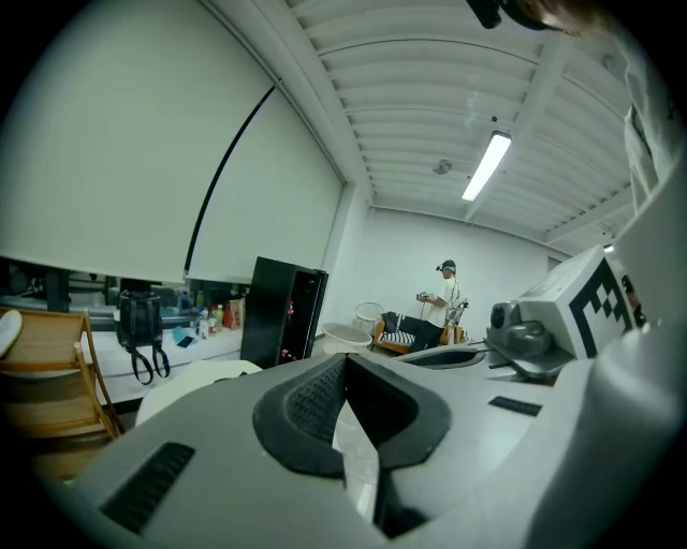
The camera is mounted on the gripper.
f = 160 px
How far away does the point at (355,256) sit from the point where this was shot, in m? 3.153 m.
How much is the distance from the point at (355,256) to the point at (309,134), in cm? 217.7 cm.
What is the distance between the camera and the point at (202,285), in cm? 125.5 cm.
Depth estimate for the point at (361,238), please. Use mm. 3218 mm.
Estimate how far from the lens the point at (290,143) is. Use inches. 50.4 in.
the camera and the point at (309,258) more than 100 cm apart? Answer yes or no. Yes.
